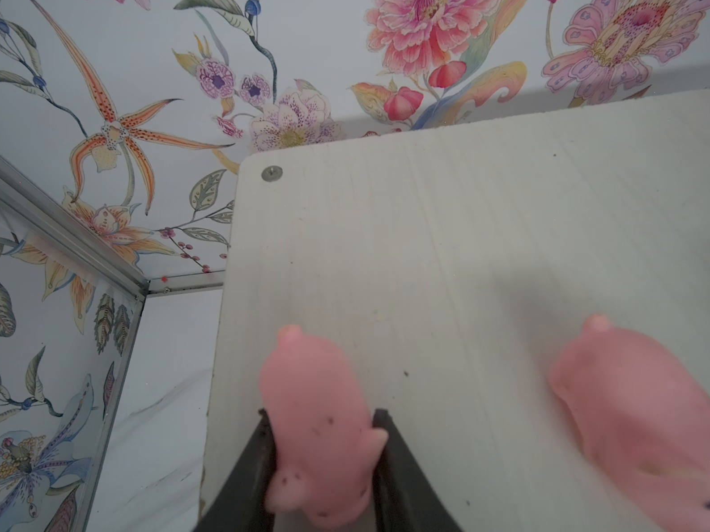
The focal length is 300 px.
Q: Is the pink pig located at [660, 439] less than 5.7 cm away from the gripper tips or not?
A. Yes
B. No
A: B
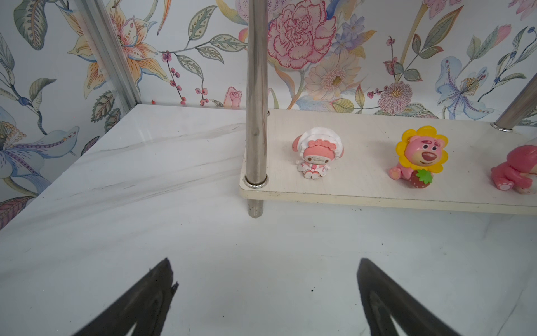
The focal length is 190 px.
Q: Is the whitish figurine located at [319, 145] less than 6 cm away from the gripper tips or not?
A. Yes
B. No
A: B
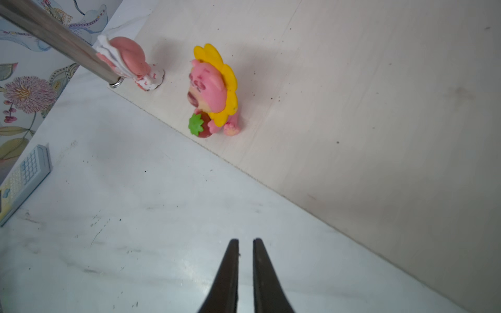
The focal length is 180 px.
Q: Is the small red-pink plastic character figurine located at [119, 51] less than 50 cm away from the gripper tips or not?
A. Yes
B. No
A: A
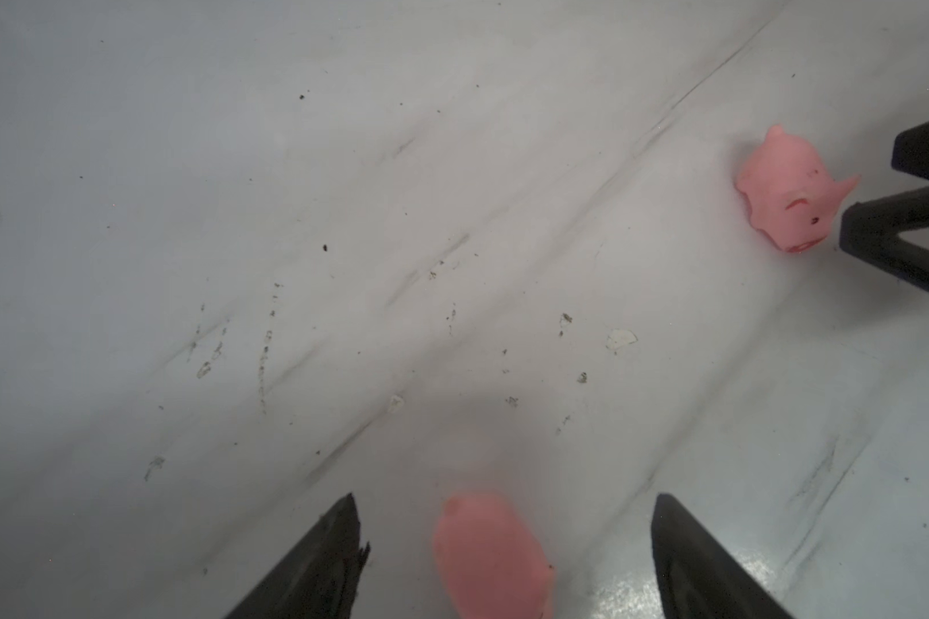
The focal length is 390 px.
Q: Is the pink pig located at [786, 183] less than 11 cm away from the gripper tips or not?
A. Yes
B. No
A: B
